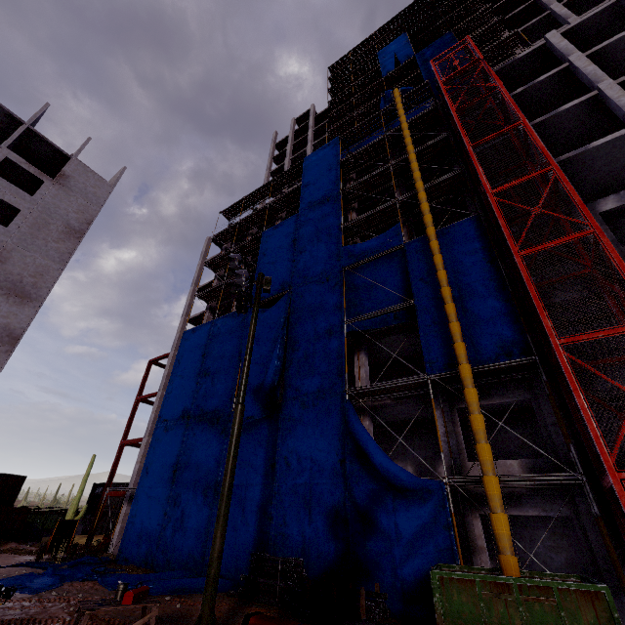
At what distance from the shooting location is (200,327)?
2622cm

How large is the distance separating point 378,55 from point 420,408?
4714cm

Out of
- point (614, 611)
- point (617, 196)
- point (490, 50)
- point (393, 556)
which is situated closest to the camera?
point (614, 611)

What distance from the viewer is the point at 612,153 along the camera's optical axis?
1673 centimetres

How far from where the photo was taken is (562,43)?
68.2ft

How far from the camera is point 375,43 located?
1750 inches

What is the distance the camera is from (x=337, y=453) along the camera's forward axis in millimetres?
14156

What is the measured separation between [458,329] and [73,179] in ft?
123

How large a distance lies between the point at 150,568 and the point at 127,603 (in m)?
13.4

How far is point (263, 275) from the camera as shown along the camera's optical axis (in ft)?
44.3

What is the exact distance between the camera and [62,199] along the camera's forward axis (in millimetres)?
29688

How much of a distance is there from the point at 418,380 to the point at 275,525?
9.21 metres

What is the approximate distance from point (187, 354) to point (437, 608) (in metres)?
22.4

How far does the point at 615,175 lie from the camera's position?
17.7 m

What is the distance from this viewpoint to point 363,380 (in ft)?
56.3

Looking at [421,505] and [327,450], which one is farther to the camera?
[327,450]

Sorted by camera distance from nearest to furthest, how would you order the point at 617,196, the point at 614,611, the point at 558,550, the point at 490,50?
the point at 614,611
the point at 558,550
the point at 617,196
the point at 490,50

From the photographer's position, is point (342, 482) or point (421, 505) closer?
point (421, 505)

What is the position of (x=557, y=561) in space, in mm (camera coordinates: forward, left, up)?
(12875, -10079, -10240)

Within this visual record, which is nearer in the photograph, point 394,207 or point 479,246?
point 479,246

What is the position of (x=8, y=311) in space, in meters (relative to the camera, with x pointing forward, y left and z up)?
(24.02, 23.38, 0.11)

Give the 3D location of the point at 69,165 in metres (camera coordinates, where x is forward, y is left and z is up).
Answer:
(31.14, 24.18, 14.65)

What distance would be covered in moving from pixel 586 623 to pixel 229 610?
9.93m
